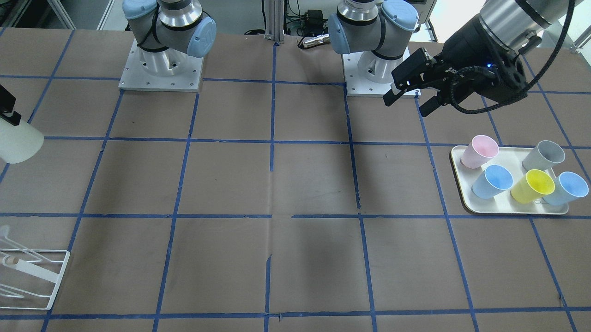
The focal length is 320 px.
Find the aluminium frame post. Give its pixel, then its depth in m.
(274, 9), 1.093 m
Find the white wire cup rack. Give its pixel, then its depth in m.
(28, 278), 0.740 m
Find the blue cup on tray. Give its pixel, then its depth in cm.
(495, 179), 89.6 cm
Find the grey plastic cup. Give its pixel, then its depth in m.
(546, 154), 0.931 m
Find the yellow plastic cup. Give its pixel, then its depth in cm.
(536, 183), 88.4 cm
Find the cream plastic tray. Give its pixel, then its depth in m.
(513, 158), 0.973 m
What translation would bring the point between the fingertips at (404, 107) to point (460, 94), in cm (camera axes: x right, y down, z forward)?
8.7, -1.7, -2.4
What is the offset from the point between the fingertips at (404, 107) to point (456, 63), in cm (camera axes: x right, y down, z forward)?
3.7, -4.0, -11.3
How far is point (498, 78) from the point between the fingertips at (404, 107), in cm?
17.9
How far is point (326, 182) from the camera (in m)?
0.905
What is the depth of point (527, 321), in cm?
75.3
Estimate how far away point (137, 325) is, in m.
0.709
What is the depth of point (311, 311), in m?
0.742
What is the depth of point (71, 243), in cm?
79.4
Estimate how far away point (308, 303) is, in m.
0.750
